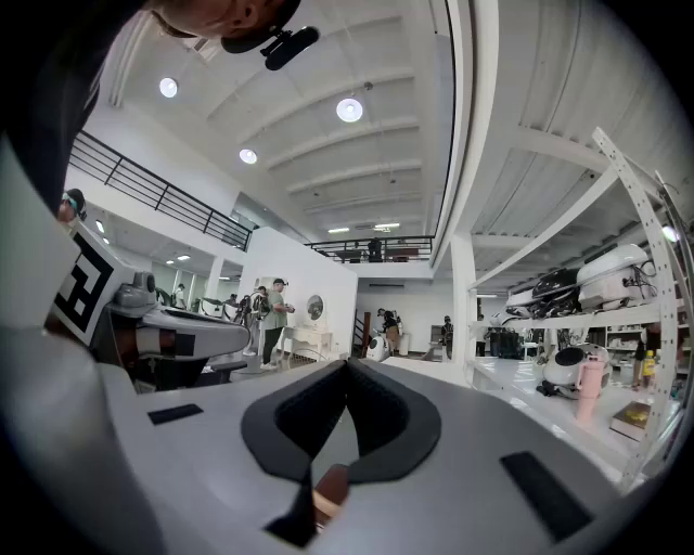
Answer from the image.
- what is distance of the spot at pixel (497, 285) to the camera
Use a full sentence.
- The spot at pixel (497, 285) is at a depth of 1.42 m.
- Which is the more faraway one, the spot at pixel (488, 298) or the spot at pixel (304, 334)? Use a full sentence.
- Comparing the spot at pixel (304, 334) and the spot at pixel (488, 298), the more distant object is the spot at pixel (488, 298).
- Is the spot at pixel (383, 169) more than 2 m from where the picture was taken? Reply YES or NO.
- YES
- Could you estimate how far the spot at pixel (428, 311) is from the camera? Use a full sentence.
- Seen from the camera, the spot at pixel (428, 311) lies at a depth of 4.96 m.
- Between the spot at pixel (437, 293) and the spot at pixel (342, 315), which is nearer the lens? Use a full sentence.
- In the depth comparison of the spot at pixel (342, 315) and the spot at pixel (437, 293), the closer one is the spot at pixel (342, 315).
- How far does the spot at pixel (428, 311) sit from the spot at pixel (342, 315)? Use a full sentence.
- The actual distance between the spot at pixel (342, 315) and the spot at pixel (428, 311) is close to 3.23 m.
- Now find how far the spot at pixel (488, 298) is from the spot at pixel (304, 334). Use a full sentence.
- The distance separating the spot at pixel (304, 334) and the spot at pixel (488, 298) is roughly 5.99 m.
